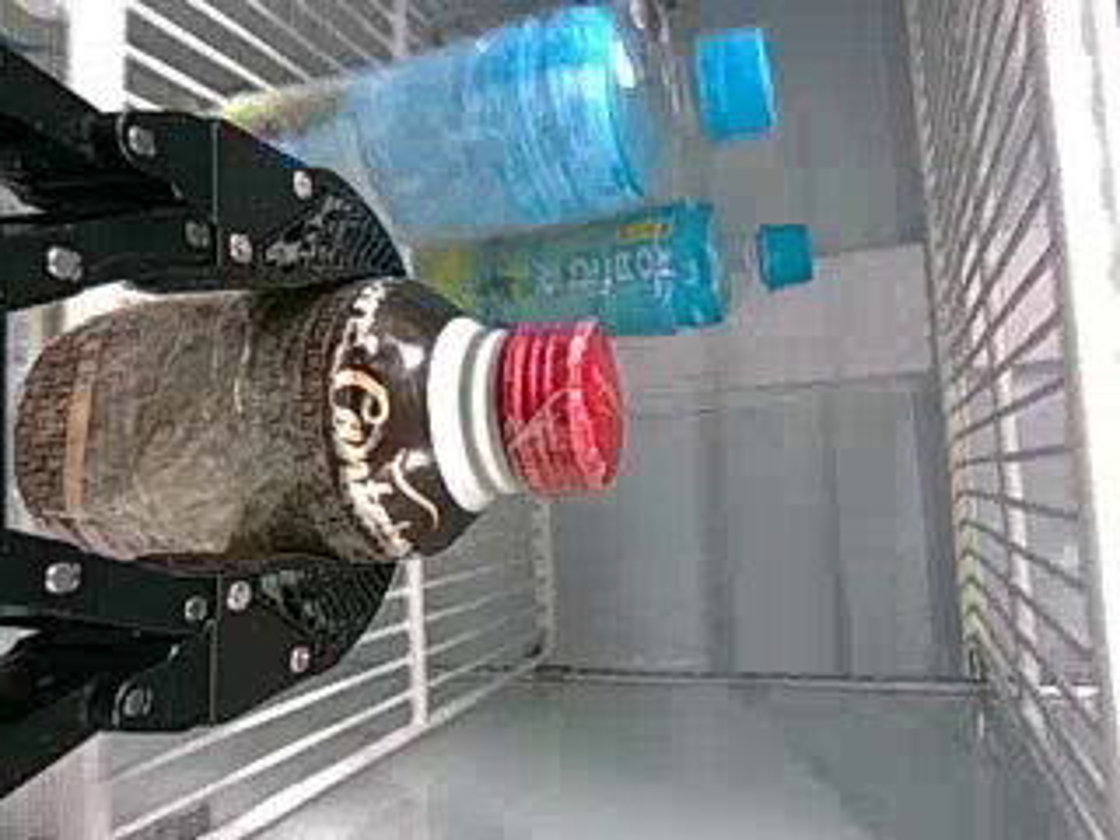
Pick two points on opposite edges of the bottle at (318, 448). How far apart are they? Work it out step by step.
Actual size ~ 5.1 cm
Opposite edges: (318, 292), (318, 554)
Apparent size = 554 - 292 = 262 px
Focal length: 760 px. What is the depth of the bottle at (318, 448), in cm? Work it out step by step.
Depth = focal length * actual size / apparent size = 760 * 5.1 / 262 = 14.8 cm
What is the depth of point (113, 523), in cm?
15.0
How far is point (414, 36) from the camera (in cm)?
41.9
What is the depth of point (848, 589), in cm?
50.6
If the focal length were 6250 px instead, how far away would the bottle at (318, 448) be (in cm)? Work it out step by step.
Depth = focal length * actual size / apparent size = 6250 * 5.1 / 262 = 121.7 cm
